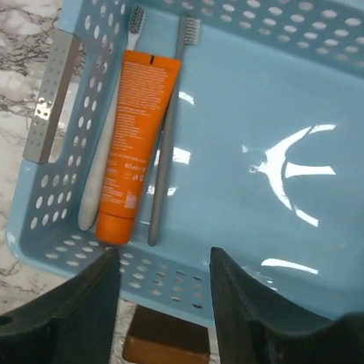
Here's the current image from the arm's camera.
**Compared with the jaws, is the orange toothpaste tube @ [131, 149] on the left or the right?**
left

**How far left/right must the TCP travel to sit in line with the white toothbrush @ [107, 131] (millimetres)? Leave out the unit. Positive means right.**
-52

**How far forward along the tool axis does the blue perforated basket @ [186, 281] sit relative to the gripper's fingertips (millimetres)? Leave out the unit.**
49

